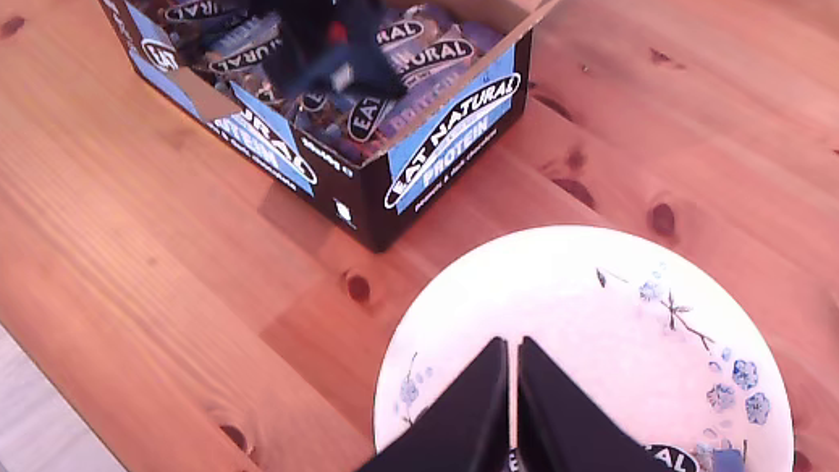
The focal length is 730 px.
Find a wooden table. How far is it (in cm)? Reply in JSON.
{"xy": [749, 122], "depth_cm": 48.8}
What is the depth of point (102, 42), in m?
0.51
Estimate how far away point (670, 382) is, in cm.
37.7
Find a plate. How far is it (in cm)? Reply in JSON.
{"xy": [508, 299], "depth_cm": 39.5}
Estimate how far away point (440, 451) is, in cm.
8.9
